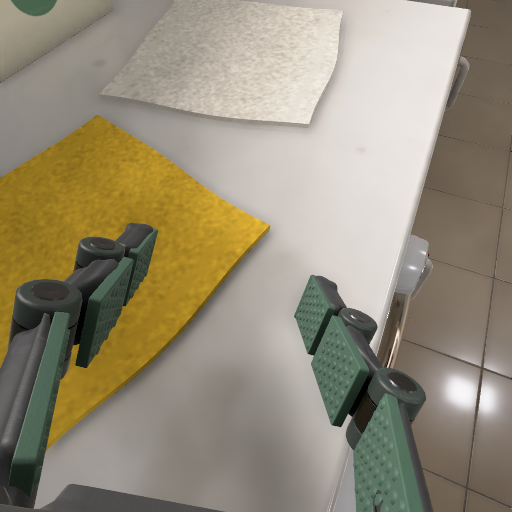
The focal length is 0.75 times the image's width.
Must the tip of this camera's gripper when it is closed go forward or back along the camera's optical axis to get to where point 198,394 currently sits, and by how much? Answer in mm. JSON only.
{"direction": "forward", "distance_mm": 44}

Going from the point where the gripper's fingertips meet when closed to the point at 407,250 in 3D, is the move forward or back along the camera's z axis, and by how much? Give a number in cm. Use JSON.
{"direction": "forward", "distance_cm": 14.6}

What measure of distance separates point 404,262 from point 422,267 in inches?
0.57

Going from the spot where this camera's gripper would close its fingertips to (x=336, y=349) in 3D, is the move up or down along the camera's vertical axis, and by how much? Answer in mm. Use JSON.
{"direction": "down", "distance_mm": 18}

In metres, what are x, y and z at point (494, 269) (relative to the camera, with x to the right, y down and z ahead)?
(0.746, 0.042, 1.214)

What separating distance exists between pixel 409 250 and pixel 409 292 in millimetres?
37

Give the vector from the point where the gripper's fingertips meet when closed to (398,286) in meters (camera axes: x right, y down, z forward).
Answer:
(0.131, 0.010, 0.154)

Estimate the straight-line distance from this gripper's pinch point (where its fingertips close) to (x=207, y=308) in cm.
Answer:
7.7

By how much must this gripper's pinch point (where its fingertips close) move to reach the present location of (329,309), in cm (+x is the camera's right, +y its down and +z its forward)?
(4.2, 0.6, -1.1)

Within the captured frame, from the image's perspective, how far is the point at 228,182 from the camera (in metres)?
0.300

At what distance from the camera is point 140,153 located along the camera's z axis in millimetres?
314

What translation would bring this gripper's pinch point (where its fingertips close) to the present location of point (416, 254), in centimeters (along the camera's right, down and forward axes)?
(14.2, -1.7, 14.4)

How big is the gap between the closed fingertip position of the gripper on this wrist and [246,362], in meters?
0.070

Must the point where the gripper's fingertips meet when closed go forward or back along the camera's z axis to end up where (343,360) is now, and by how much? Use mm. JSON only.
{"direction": "back", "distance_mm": 38}

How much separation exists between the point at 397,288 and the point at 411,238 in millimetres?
43

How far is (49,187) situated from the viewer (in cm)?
29.9

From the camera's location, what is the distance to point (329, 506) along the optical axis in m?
0.183

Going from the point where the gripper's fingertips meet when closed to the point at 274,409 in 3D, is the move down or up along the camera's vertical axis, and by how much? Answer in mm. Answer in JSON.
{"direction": "down", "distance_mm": 67}

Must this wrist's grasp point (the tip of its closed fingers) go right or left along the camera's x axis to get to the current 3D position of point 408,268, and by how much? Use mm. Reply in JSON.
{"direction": "right", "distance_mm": 135}

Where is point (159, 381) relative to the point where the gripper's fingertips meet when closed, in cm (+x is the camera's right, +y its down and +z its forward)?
(-4.2, 5.5, 4.9)
